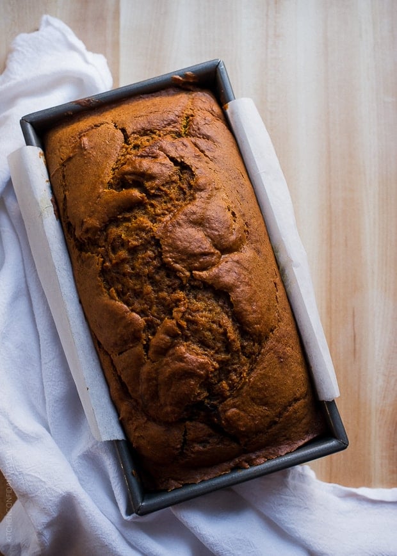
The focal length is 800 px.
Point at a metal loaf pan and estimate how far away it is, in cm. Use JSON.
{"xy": [123, 447], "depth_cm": 44.8}
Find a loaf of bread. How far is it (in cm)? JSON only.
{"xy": [179, 286], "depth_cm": 42.8}
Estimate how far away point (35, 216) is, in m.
0.47
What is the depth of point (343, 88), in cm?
53.5
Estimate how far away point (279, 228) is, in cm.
46.9
